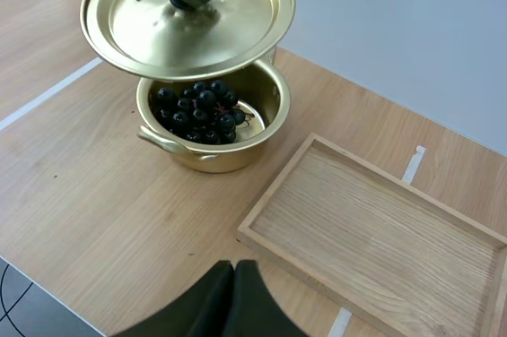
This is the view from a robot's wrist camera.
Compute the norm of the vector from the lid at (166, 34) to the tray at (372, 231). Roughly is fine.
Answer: 280 millimeters
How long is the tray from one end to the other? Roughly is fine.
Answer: 260 millimeters
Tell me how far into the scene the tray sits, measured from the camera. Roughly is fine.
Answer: 383 millimeters
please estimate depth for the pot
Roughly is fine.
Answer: 349 millimeters
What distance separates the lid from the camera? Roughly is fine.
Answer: 265 millimeters
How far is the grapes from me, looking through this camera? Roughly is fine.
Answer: 382 millimeters
